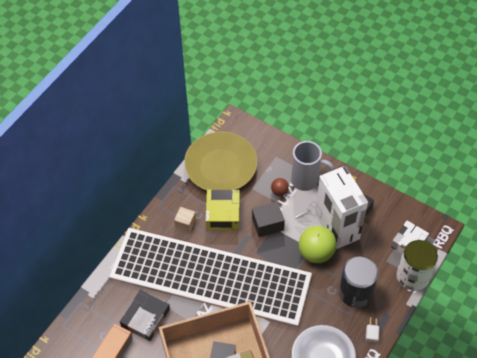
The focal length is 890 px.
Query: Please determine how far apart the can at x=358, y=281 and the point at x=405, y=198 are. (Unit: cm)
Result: Approximately 33 cm
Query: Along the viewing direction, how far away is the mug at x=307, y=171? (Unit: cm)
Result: Approximately 204 cm
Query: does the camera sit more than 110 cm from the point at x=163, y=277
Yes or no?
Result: Yes
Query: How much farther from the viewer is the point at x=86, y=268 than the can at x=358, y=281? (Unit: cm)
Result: Approximately 47 cm
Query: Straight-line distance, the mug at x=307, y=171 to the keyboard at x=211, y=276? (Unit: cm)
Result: Approximately 33 cm
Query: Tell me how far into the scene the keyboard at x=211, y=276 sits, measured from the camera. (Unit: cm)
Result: Approximately 197 cm
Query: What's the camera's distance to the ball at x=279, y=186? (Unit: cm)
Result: Approximately 207 cm
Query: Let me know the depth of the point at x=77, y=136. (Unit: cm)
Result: Approximately 196 cm
